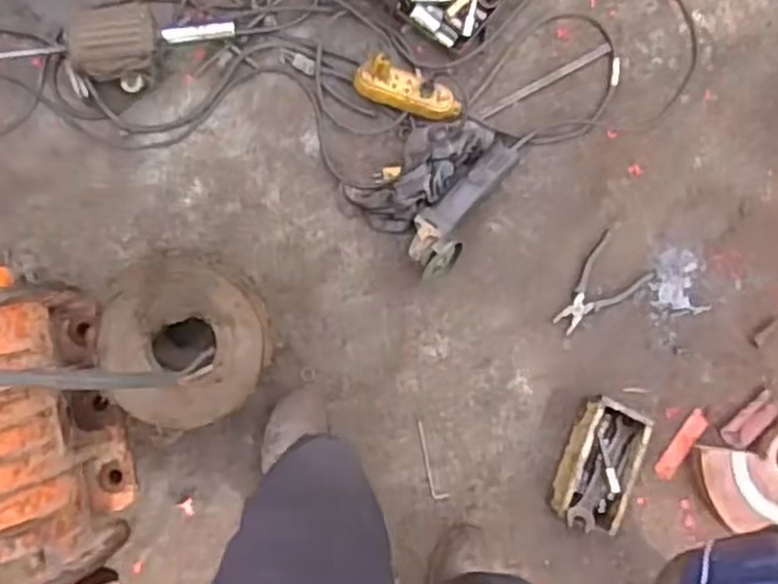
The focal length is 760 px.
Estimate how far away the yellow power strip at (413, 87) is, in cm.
132.0
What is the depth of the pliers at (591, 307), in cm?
134.9
